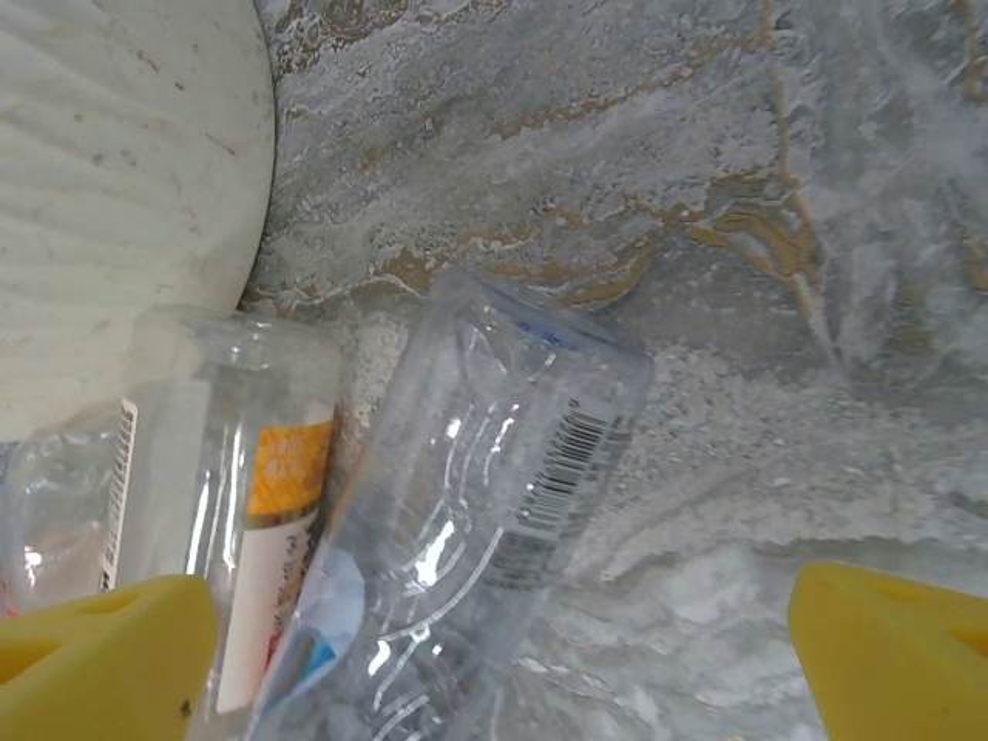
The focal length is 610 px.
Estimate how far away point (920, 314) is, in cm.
12.7
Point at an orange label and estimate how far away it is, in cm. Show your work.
Location: (294, 454)
Opposite edges: (283, 512), (297, 428)
Size in pixels = sqrt((297 - 283)^2 + (512 - 428)^2) = 85 px
Actual size: about 2.3 cm
Depth = focal length * actual size / size in pixels = 610 * 2.3 / 85 = 16.5 cm
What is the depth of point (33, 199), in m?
0.147
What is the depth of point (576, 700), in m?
0.162
